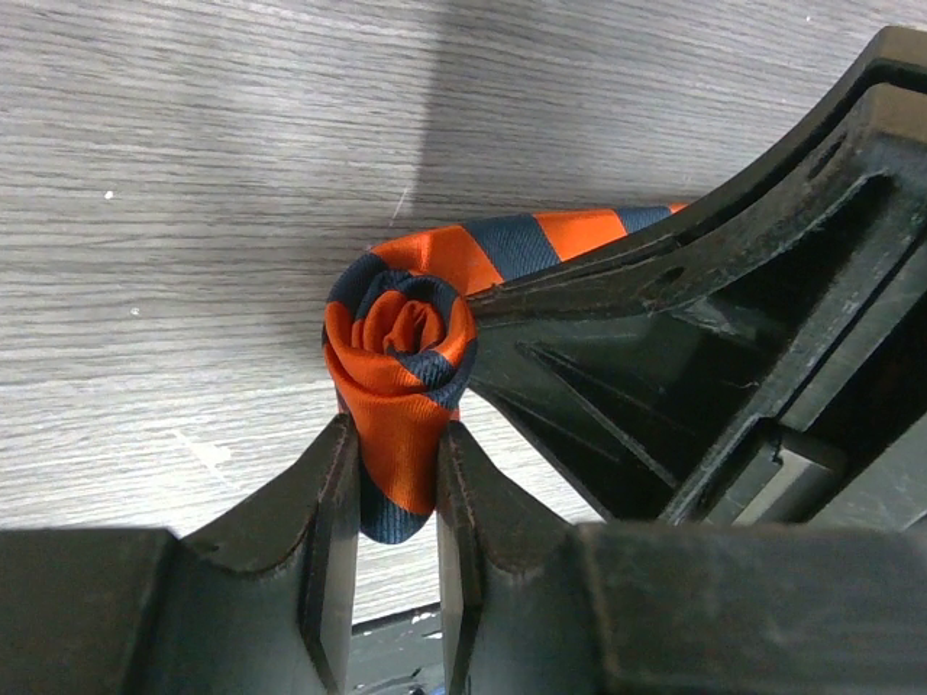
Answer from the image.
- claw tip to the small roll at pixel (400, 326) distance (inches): 1.1
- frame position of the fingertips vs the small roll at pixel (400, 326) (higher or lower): lower
